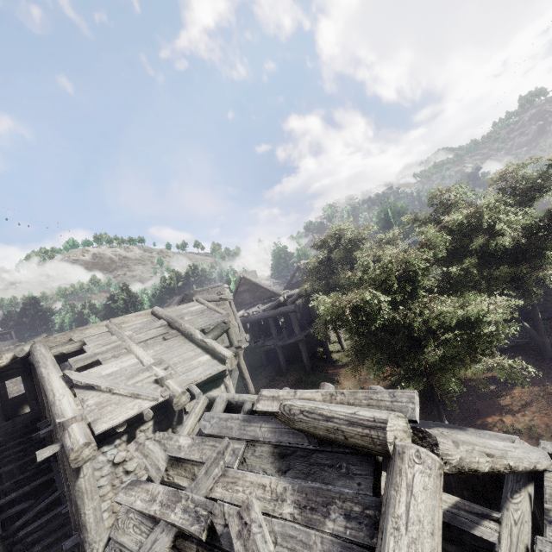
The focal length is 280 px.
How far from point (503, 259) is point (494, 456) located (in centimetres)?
984

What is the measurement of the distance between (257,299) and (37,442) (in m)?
17.3

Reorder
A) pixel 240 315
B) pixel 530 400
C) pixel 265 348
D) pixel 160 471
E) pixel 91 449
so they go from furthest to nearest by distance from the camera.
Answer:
pixel 240 315 → pixel 265 348 → pixel 530 400 → pixel 91 449 → pixel 160 471

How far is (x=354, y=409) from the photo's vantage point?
10.6 ft

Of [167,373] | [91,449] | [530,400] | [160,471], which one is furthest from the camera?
[530,400]

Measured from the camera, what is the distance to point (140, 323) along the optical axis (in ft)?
41.9

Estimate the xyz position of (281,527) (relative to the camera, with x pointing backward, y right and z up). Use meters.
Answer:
(-2.98, 0.06, -2.72)

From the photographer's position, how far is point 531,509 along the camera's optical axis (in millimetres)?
4844

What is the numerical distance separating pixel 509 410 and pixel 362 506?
36.6ft

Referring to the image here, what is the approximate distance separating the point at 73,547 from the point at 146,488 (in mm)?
5829

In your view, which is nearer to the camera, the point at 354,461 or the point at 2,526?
the point at 354,461

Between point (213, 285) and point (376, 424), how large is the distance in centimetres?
3545

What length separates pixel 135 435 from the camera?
8008mm

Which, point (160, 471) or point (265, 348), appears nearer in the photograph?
point (160, 471)

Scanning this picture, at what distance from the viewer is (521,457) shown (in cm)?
432

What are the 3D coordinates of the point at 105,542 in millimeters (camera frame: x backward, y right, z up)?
(-6828, -4214, -6583)

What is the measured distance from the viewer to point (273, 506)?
324 centimetres

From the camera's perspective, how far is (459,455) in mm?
2977

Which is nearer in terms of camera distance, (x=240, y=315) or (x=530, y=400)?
(x=530, y=400)

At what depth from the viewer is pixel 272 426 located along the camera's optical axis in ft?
13.6

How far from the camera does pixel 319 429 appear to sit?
11.4 feet

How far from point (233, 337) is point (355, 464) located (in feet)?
37.3

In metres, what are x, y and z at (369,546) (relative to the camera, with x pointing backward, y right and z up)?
(-2.53, 0.86, -2.48)
